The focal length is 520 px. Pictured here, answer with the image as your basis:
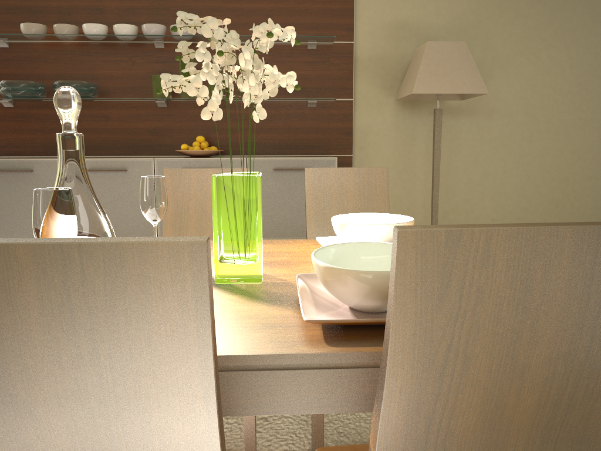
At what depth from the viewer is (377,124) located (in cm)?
389

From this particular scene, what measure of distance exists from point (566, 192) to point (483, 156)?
2.38 feet

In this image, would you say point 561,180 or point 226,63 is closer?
point 226,63

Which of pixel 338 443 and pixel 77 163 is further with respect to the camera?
pixel 338 443

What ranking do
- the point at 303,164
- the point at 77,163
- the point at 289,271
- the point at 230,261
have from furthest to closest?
the point at 303,164, the point at 289,271, the point at 230,261, the point at 77,163

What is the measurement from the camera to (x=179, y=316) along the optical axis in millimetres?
495

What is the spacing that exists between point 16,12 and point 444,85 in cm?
297

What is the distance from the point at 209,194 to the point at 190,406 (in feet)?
5.44

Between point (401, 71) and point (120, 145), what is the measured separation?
2.13 m

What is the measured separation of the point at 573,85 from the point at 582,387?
12.8ft

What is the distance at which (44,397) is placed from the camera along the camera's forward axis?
0.52 metres

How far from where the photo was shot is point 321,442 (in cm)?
183

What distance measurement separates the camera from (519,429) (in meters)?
0.66

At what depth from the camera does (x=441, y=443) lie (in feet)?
2.15

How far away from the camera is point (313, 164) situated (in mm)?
3532

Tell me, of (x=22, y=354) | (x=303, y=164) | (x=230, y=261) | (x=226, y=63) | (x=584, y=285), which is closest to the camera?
(x=22, y=354)

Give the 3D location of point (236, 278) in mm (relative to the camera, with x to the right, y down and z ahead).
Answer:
(-147, 121, 1189)

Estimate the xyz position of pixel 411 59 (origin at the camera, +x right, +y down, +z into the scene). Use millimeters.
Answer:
(815, -1225, 3832)

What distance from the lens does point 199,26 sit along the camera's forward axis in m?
1.09

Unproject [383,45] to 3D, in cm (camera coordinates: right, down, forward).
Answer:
(61, -132, 381)

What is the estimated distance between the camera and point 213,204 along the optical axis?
1.16 meters

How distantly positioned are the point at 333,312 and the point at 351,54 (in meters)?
3.16

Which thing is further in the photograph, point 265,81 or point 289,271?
point 289,271
